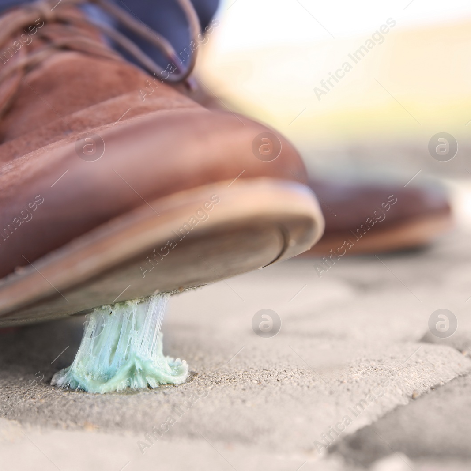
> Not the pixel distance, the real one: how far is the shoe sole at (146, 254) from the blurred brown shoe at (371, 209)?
31.4 cm.
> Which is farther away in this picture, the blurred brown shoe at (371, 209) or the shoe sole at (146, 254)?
The blurred brown shoe.
